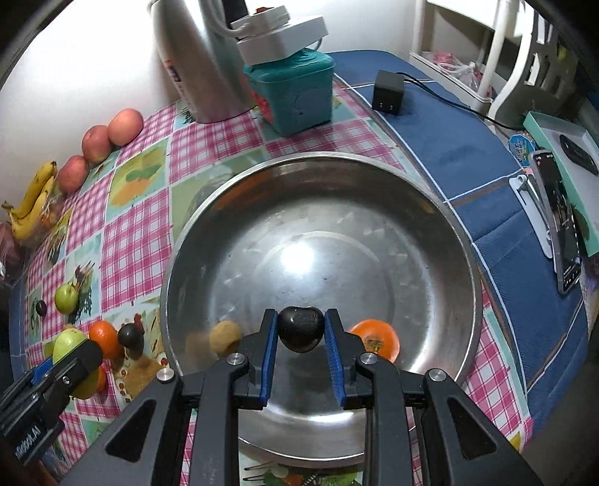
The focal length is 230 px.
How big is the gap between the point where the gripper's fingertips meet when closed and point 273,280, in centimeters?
5.7

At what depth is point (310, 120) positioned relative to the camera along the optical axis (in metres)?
0.221

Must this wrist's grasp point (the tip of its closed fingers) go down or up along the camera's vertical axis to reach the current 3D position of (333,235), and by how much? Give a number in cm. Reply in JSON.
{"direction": "up", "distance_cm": 5.4}

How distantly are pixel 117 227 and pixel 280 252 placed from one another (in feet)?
0.731

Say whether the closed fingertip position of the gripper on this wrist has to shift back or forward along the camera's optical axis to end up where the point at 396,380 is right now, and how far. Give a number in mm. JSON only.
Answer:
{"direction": "back", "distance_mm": 66}

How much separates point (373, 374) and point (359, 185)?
0.151 meters

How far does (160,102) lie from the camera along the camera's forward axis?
1.018 feet

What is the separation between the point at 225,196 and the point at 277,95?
0.366 feet

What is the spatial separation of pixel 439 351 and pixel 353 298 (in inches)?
3.06

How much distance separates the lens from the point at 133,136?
29.1 centimetres

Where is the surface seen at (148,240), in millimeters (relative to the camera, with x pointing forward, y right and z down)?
(208, -161, -18)

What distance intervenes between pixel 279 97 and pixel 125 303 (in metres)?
0.260

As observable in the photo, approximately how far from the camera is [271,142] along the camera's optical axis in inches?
9.19

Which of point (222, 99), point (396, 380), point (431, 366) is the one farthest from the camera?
point (222, 99)

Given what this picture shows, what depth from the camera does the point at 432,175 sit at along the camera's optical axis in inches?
7.70

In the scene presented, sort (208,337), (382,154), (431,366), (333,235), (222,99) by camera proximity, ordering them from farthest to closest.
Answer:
(222,99) → (382,154) → (333,235) → (208,337) → (431,366)

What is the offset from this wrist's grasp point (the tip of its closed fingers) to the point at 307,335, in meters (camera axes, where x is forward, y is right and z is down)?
(-0.018, 0.004, 0.003)

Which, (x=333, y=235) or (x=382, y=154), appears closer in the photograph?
(x=333, y=235)

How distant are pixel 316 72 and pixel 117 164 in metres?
0.344

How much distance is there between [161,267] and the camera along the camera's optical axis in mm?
196

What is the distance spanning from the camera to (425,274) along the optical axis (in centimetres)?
16.0

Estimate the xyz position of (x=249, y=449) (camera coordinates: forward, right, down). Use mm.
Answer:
(120, -36, 140)

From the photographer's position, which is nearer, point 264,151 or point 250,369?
point 250,369

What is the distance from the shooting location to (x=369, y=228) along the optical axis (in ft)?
0.597

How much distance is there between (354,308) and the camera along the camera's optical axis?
0.536 ft

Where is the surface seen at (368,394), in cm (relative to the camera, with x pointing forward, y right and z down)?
(6.3, 2.3, 4.5)

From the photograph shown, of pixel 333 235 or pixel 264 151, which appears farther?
pixel 264 151
